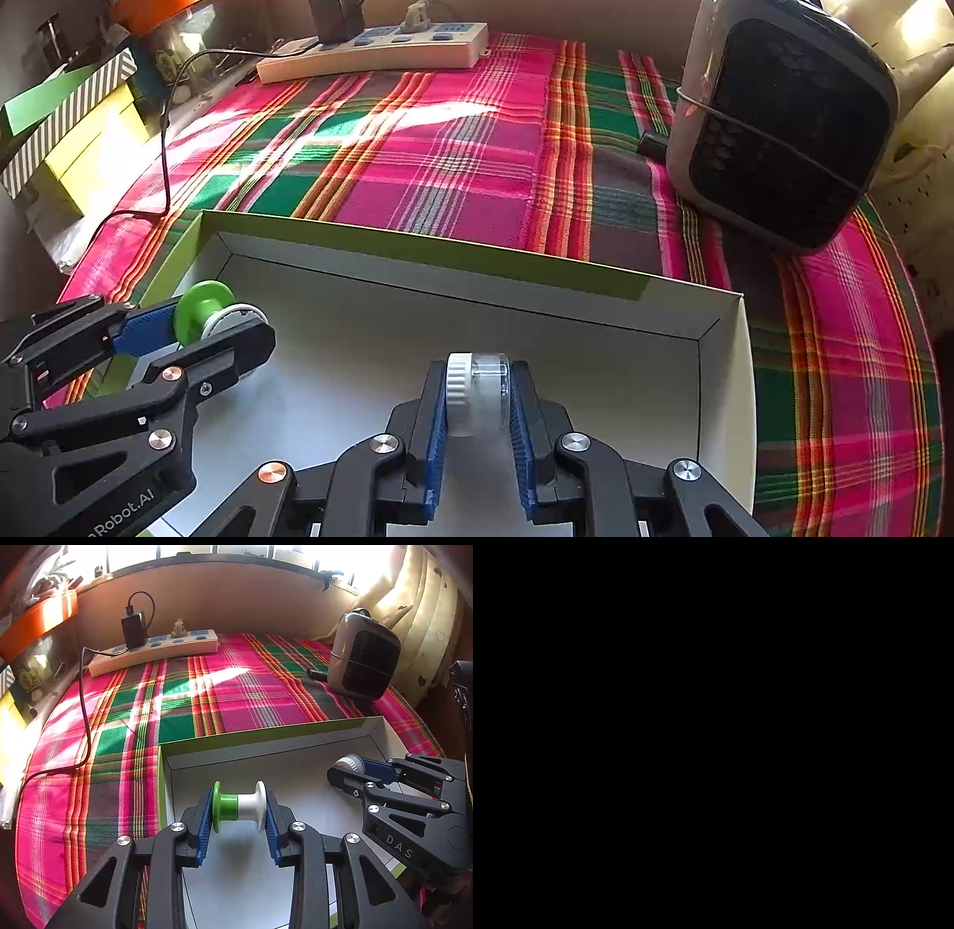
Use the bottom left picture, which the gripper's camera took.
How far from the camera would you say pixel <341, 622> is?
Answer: 17.7cm
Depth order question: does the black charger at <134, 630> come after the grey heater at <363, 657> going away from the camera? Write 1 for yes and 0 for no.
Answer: 1
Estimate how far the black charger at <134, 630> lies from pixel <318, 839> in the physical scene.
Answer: 36.6cm
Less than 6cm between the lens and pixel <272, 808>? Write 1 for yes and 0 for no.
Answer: 0
